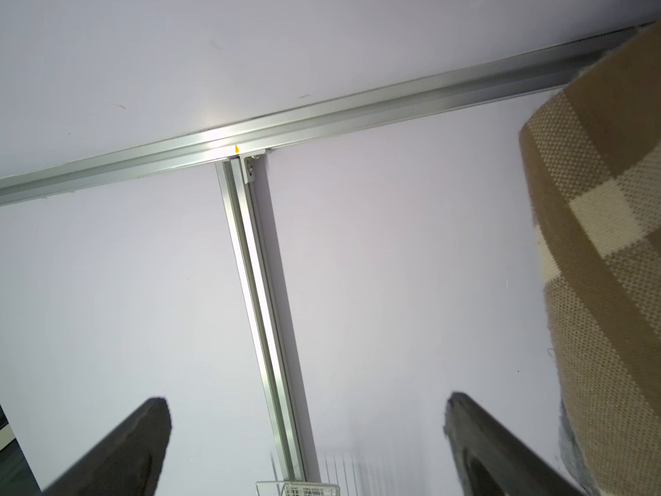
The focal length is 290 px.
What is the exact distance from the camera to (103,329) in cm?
43.1

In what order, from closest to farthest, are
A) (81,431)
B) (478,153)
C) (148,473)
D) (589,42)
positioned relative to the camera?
1. (148,473)
2. (589,42)
3. (478,153)
4. (81,431)

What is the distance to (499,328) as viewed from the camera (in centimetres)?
38.2

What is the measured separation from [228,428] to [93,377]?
24.6 centimetres

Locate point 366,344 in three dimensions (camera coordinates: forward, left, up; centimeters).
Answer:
(40.1, -4.6, -12.1)

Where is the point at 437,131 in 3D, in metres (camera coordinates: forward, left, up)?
(0.327, -0.113, 0.117)

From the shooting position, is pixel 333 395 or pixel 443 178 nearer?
pixel 443 178

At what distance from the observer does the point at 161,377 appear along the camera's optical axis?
44.4 cm

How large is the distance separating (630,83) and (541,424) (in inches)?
15.54

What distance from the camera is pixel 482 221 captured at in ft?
1.15

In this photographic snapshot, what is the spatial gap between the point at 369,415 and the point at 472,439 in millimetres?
384

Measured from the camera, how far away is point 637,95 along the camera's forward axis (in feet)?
0.51

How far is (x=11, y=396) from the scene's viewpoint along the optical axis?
1.635 ft

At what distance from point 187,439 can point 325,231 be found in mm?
406

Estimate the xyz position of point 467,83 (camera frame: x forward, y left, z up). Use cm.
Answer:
(27.8, -12.3, 14.0)

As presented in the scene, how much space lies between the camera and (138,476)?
3.04 inches

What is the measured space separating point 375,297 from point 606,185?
0.819 feet

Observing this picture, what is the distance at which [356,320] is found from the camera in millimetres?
393

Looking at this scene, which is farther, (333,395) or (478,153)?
(333,395)

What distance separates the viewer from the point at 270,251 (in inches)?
14.92

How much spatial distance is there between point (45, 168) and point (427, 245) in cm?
49.6

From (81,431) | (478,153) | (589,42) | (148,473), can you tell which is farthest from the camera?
(81,431)

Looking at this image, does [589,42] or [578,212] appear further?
[589,42]
